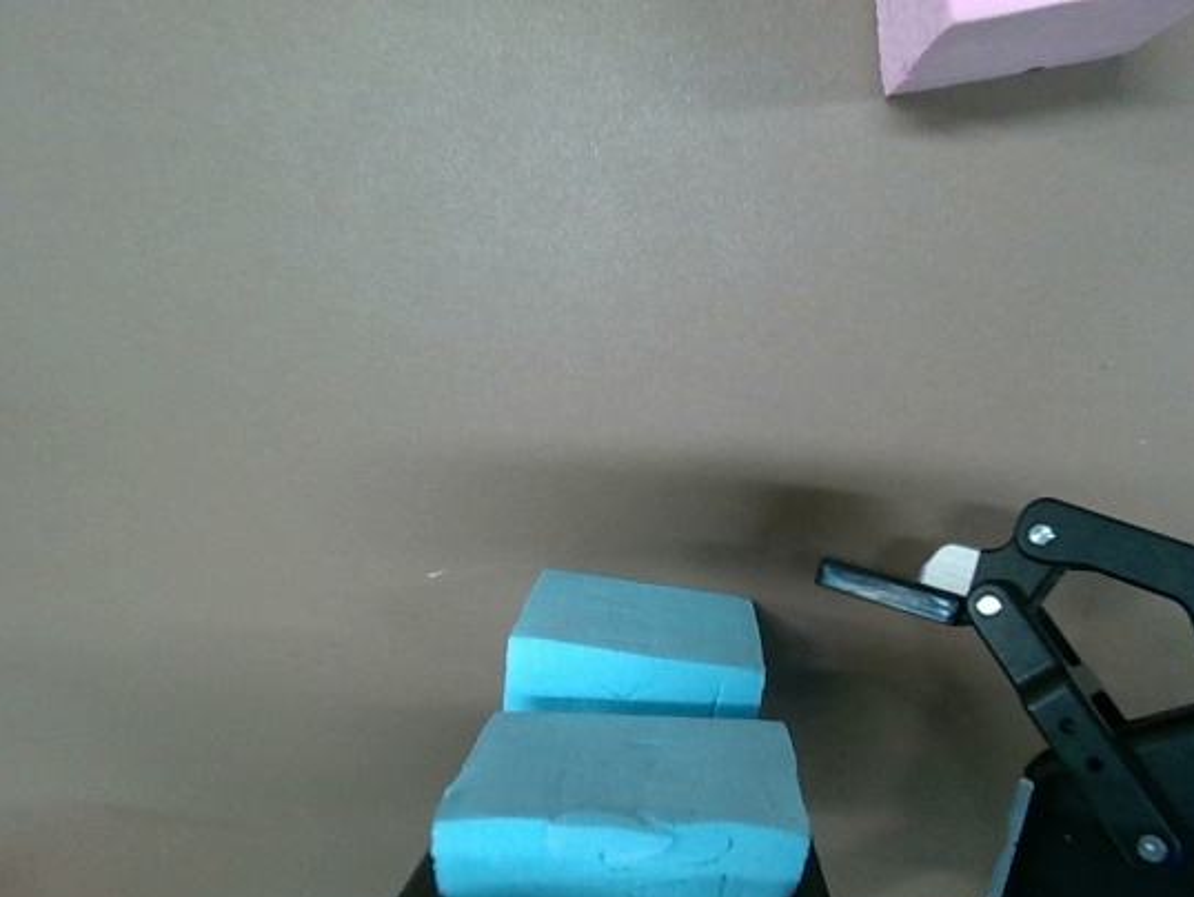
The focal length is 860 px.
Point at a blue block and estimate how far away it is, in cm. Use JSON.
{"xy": [620, 855], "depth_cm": 13.5}
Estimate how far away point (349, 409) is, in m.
0.244
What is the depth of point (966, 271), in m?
0.237
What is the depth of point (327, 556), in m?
0.255
